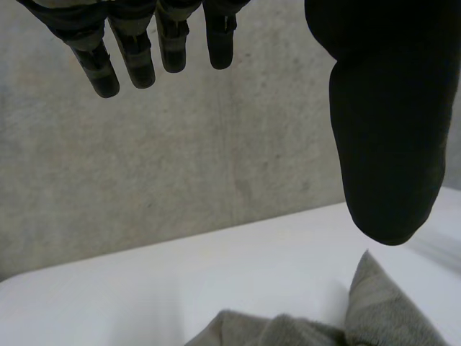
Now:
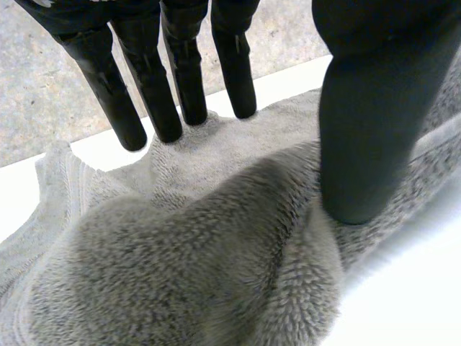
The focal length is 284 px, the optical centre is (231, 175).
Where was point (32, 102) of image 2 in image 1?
[149, 205]
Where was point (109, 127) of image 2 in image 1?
[201, 231]
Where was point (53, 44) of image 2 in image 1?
[177, 164]
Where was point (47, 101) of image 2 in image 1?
[160, 206]
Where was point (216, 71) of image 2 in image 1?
[305, 193]
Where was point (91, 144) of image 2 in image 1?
[185, 250]
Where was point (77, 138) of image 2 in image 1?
[174, 237]
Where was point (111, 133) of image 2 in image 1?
[202, 240]
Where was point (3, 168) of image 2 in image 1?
[115, 254]
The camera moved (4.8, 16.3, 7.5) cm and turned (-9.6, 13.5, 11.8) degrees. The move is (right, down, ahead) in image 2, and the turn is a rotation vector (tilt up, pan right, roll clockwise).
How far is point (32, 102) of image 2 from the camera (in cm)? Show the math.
Match in image 1: (149, 205)
Lens distortion: small
With the camera's turn undone = (149, 205) rotated by (9.6, -13.5, -11.8) degrees = (75, 183)
Disparity in y = 183 - 102 = 81 px
Pixels from centre = 183 - 175 = 8 px
Depth = (focal length * move down - pixels from centre * move ahead) / disparity = (284 * 16.3 - 8 * 7.5) / 81 = (4629.2 - 60) / 81 = 4569.2 / 81 = 56.4 cm
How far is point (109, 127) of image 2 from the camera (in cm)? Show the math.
Match in image 1: (201, 231)
Lens distortion: small
With the camera's turn undone = (201, 231) rotated by (9.6, -13.5, -11.8) degrees = (140, 196)
Disparity in y = 196 - 127 = 69 px
Pixels from centre = 196 - 175 = 21 px
Depth = (focal length * move down - pixels from centre * move ahead) / disparity = (284 * 16.3 - 21 * 7.5) / 69 = (4629.2 - 157.5) / 69 = 4471.7 / 69 = 64.8 cm
